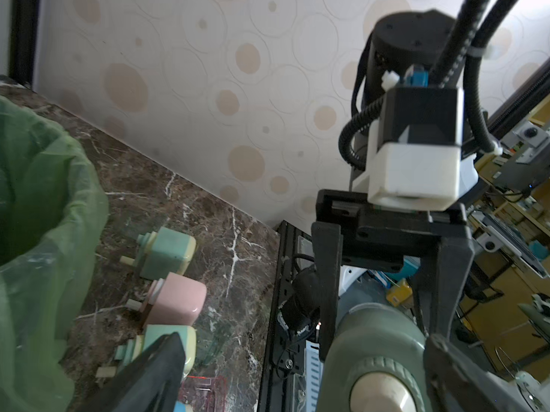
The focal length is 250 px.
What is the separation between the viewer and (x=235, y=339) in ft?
1.51

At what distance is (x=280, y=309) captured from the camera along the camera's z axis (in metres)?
0.53

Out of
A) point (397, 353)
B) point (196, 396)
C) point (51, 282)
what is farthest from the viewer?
point (196, 396)

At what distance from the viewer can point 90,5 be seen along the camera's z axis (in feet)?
1.93

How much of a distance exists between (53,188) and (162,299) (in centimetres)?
18.5

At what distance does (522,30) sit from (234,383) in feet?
2.84

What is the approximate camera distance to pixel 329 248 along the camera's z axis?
6.45 inches

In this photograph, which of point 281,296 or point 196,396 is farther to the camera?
point 281,296

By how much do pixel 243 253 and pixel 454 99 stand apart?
563 mm

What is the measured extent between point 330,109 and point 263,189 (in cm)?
28.9

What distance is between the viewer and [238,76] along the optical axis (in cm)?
61.6

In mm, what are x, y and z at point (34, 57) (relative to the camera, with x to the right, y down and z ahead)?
(-559, -328, 651)

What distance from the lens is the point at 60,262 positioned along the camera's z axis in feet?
0.59

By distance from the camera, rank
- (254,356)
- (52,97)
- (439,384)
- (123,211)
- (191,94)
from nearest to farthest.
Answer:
(439,384) → (254,356) → (123,211) → (191,94) → (52,97)

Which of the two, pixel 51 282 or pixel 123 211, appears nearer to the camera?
pixel 51 282

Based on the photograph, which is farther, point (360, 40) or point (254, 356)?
point (360, 40)

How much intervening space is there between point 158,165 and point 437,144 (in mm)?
686

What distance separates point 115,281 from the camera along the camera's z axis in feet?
1.41

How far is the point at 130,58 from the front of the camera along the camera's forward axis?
0.63 m

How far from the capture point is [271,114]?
65.1 cm

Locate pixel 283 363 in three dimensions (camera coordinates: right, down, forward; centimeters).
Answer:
(1.9, 27.3, 47.1)

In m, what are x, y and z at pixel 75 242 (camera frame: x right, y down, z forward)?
(-0.135, 0.023, 0.188)

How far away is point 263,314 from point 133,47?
640 mm
